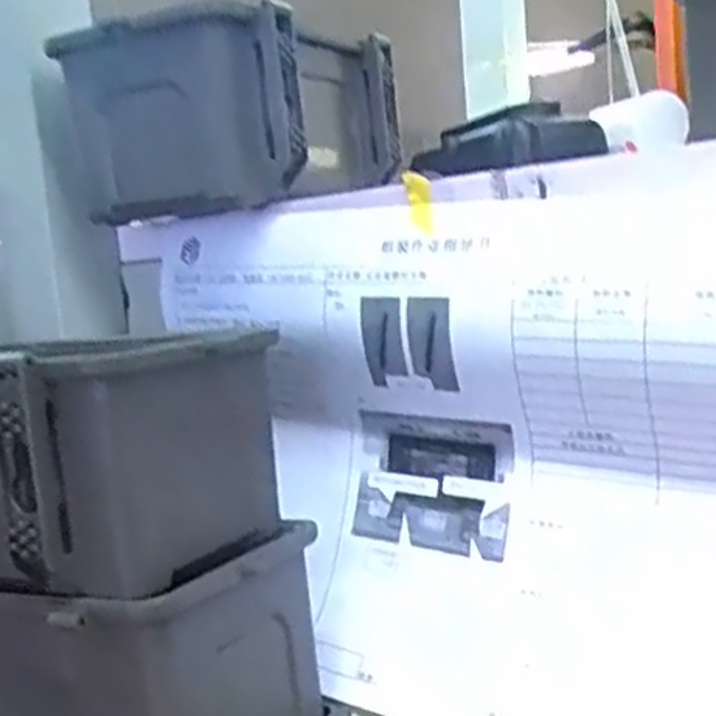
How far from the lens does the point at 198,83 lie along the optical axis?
0.410 meters

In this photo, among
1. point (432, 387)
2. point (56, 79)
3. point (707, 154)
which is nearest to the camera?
point (707, 154)

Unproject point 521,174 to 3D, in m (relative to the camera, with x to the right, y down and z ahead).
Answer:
(0.060, -0.068, 0.347)

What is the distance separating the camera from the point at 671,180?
0.314 m

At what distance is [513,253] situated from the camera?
340 millimetres

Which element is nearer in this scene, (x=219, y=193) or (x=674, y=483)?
(x=674, y=483)

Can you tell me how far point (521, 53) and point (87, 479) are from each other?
0.642 meters

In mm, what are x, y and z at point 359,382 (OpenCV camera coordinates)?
(1, 11, 397)

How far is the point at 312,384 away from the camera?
1.347ft

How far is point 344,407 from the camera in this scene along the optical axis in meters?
0.407

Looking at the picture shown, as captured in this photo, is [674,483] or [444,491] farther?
[444,491]

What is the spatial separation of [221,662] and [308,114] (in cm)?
27.0

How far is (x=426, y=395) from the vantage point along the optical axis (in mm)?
376

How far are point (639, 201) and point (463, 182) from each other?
6.9 centimetres

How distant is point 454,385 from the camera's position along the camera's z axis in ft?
1.201

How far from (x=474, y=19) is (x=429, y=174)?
50.5 centimetres

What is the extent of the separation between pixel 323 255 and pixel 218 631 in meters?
0.160

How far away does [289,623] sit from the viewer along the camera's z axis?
1.126 feet

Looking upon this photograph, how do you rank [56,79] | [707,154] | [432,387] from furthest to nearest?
[56,79] > [432,387] > [707,154]

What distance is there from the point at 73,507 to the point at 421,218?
0.170 meters

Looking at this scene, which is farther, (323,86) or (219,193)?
(323,86)

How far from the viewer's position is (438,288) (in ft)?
1.178

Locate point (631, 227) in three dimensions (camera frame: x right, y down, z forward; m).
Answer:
(0.093, -0.044, 0.318)
